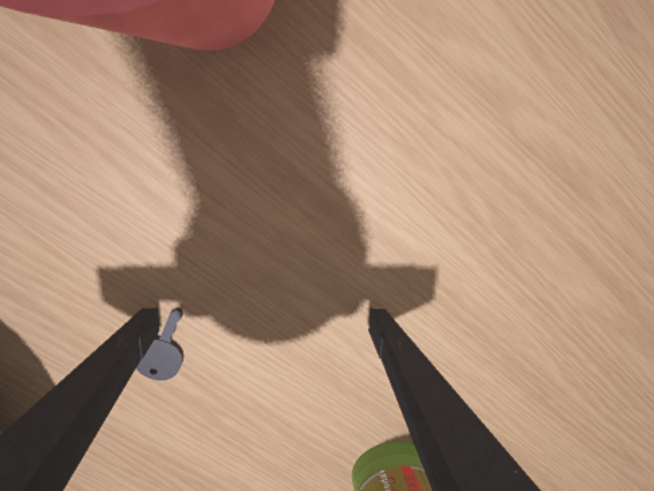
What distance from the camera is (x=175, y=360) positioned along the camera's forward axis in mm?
181

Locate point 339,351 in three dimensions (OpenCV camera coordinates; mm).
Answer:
(4, 56, 196)

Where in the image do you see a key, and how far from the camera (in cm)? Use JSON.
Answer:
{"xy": [163, 352], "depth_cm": 17.8}

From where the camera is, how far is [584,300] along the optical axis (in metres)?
0.20

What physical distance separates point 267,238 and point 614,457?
25.7 centimetres

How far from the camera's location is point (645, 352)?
0.22 m

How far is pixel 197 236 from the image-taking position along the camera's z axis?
162mm

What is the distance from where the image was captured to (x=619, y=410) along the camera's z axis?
23.4 centimetres

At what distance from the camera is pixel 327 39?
140 mm

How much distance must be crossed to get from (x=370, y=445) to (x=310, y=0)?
237 millimetres

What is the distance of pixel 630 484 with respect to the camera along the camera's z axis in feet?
0.85

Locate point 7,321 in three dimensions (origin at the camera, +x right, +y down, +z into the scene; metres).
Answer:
(-0.165, 0.038, 0.165)

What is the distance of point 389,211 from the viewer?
0.17 meters
